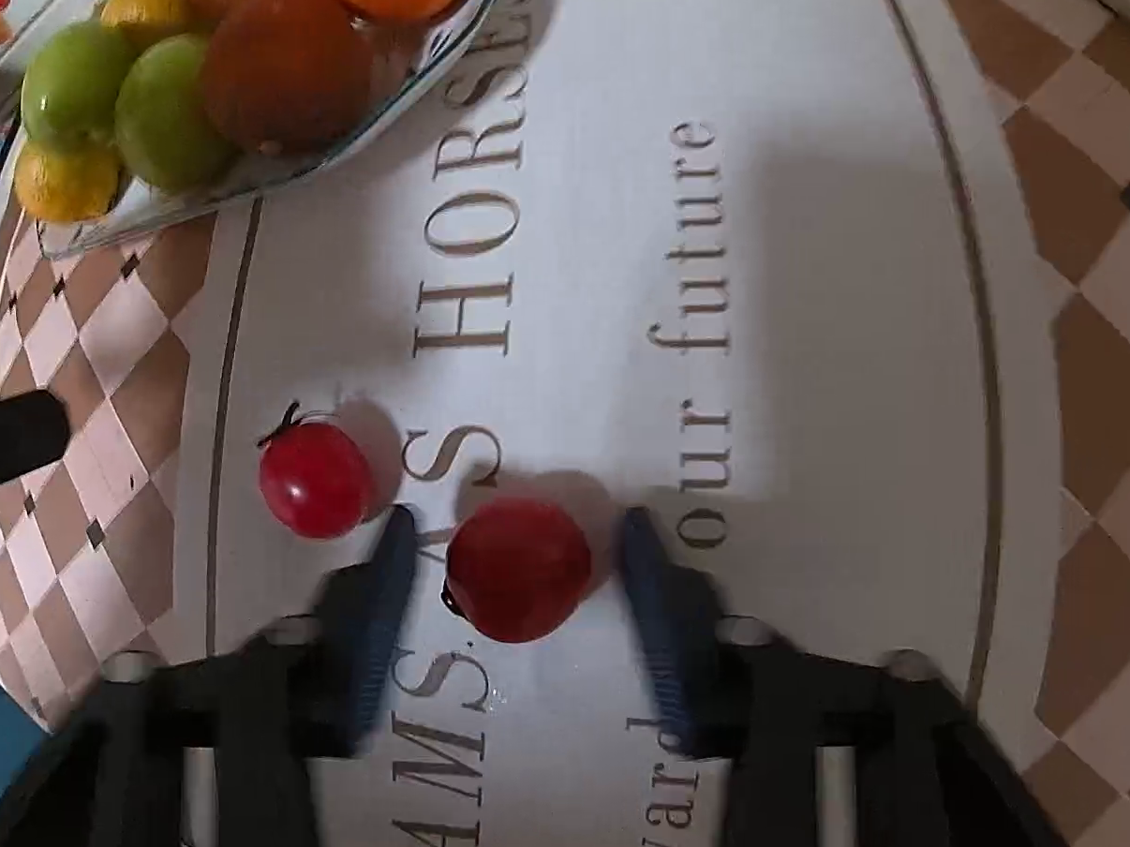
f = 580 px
(1) Is the small red fruit near [517, 557] small enough across to fit a 5.2 cm opening? (yes/no)
Solution: yes
(2) I'd like to know the distance between the small red fruit near [517, 557] and the cream board near [694, 54]. Report lengths in centimeters. Reply in plain English.
Solution: 14.6 cm or so.
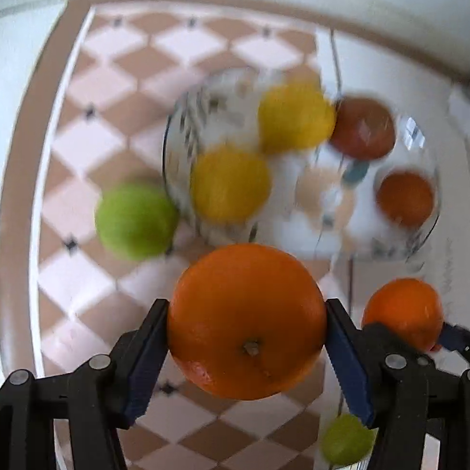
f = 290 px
(3) Is the lemon near [230, 182] small enough across to fit a 11 cm opening? (yes/no)
Solution: yes
(4) I'd like to know the distance between the plate near [321, 210] and the lemon near [230, 182]. Report lengths in centimeters. Reply in plain English.
Solution: 10.2 cm or so.
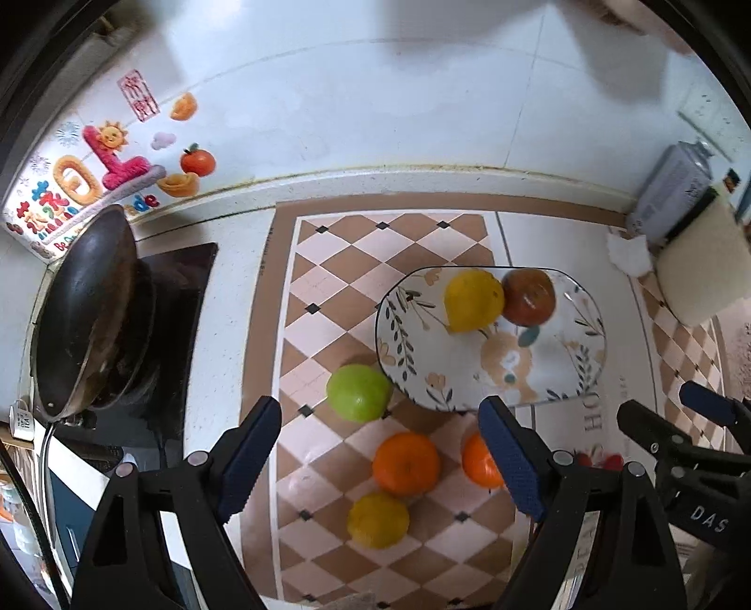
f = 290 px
(5) I'd like to know the distance between the patterned plate near [554, 361] and the lemon near [473, 297]. Report lengths in centimeters. Reply in plain English.
Solution: 13.5 cm or so.
